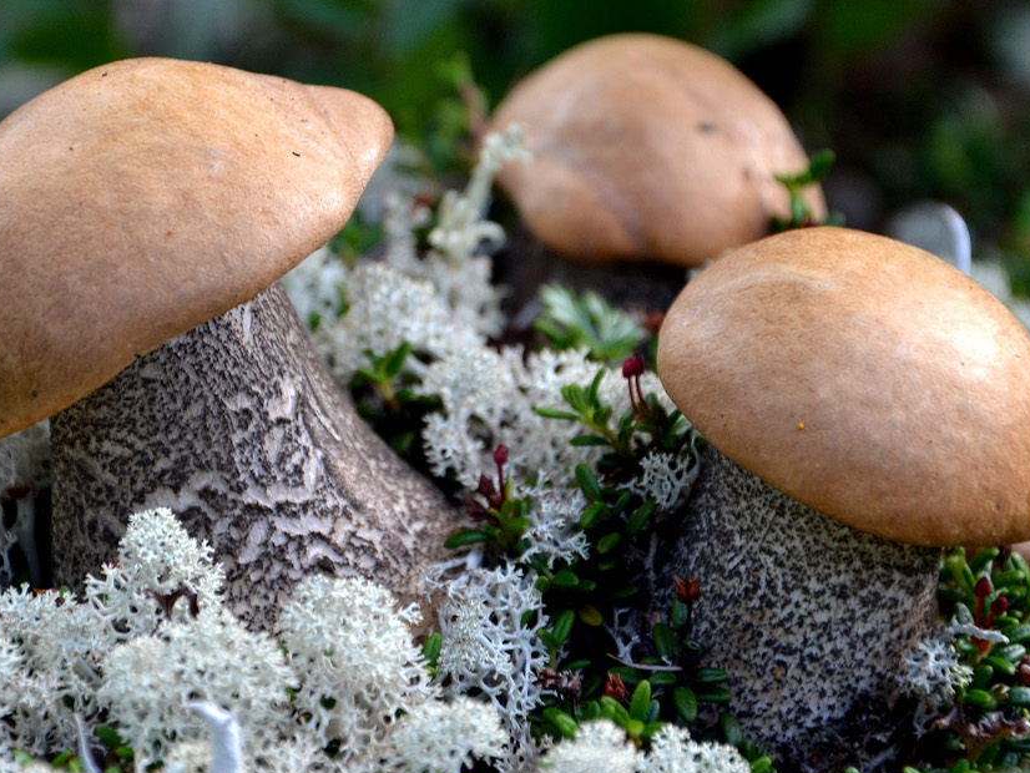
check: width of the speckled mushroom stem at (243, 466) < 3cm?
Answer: Nope.
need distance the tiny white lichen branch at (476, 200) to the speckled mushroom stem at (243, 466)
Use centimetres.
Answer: 9.5cm.
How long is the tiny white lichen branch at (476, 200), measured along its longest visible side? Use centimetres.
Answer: 3.5cm.
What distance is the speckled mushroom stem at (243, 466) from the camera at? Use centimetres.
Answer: 26.8cm.
